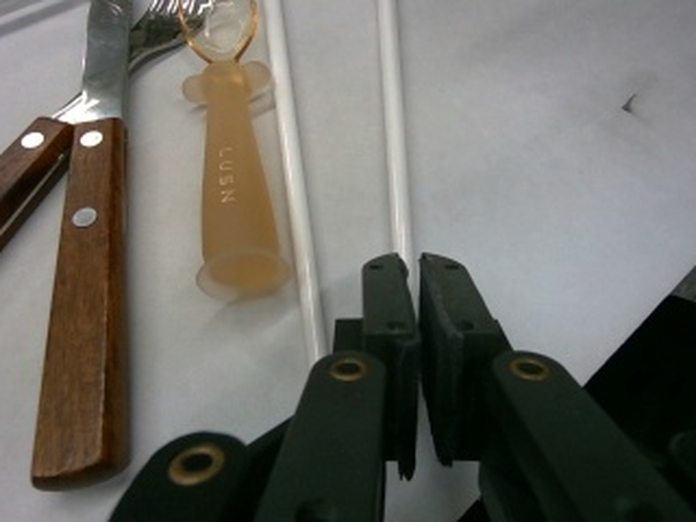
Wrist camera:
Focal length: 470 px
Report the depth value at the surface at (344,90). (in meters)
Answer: about 0.158 m
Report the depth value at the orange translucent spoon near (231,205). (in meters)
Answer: about 0.112 m
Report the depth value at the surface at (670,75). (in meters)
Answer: about 0.157 m
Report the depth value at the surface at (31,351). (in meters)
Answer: about 0.115 m
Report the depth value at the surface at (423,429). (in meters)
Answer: about 0.086 m
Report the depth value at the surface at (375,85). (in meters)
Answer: about 0.159 m
